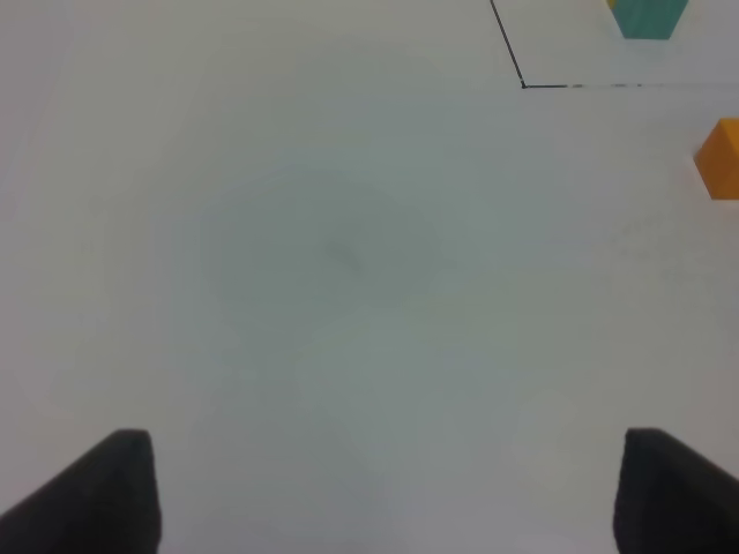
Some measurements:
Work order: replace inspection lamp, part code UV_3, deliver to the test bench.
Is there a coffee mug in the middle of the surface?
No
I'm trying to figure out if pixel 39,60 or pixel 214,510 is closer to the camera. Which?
pixel 214,510
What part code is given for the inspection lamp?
UV_3
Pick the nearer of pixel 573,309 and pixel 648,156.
pixel 573,309
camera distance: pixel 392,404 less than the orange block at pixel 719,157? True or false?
true
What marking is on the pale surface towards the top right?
Thin black lines meeting at a corner
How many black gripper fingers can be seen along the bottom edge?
Two
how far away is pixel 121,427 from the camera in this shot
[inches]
14.0 inches
